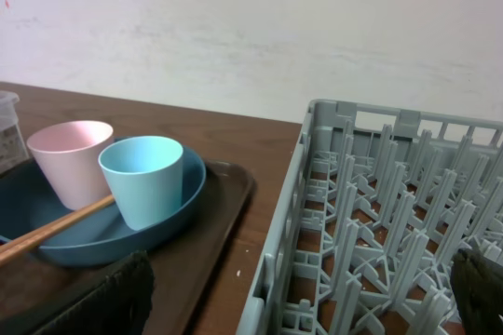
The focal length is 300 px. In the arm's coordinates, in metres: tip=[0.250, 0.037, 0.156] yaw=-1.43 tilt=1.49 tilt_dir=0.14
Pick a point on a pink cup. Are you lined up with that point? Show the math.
Pink cup: at (86, 136)
Where the gripper would land if it went straight down: below the image
Offset right in the image ≈ -0.238 m
Offset up in the image ≈ 0.248 m
Image right, in the arm's axes = (cos(yaw), sin(yaw)) = (cos(-1.43), sin(-1.43)) = (0.140, -0.990)
Image up, in the arm's axes = (-sin(yaw), cos(yaw)) = (0.990, 0.140)
Move = offset right * image right + offset up * image up = -0.238 * (0.140, -0.990) + 0.248 * (0.990, 0.140) = (0.212, 0.270) m
Target = tip + move = (0.250, 0.037) + (0.212, 0.270) = (0.462, 0.307) m
Distance to move = sqrt(0.212^2 + 0.270^2) = 0.343 m
Lined up (within 0.02 m)? 0.343 >= 0.02, so no
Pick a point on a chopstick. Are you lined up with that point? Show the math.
Chopstick: at (21, 245)
Where the gripper would land if it went straight down: below the image
Offset right in the image ≈ -0.201 m
Offset up in the image ≈ 0.100 m
Image right, in the arm's axes = (cos(yaw), sin(yaw)) = (cos(-1.43), sin(-1.43)) = (0.140, -0.990)
Image up, in the arm's axes = (-sin(yaw), cos(yaw)) = (0.990, 0.140)
Move = offset right * image right + offset up * image up = -0.201 * (0.140, -0.990) + 0.100 * (0.990, 0.140) = (0.071, 0.213) m
Target = tip + move = (0.250, 0.037) + (0.071, 0.213) = (0.321, 0.250) m
Distance to move = sqrt(0.071^2 + 0.213^2) = 0.225 m
Lined up (within 0.02 m)? 0.225 >= 0.02, so no
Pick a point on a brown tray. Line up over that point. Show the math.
Brown tray: at (33, 279)
Where the gripper would land if it went straight down: below the image
Offset right in the image ≈ -0.224 m
Offset up in the image ≈ 0.115 m
Image right, in the arm's axes = (cos(yaw), sin(yaw)) = (cos(-1.43), sin(-1.43)) = (0.140, -0.990)
Image up, in the arm's axes = (-sin(yaw), cos(yaw)) = (0.990, 0.140)
Move = offset right * image right + offset up * image up = -0.224 * (0.140, -0.990) + 0.115 * (0.990, 0.140) = (0.082, 0.238) m
Target = tip + move = (0.250, 0.037) + (0.082, 0.238) = (0.332, 0.275) m
Distance to move = sqrt(0.082^2 + 0.238^2) = 0.252 m
Lined up already (within 0.02 m)? 0.252 >= 0.02, so no
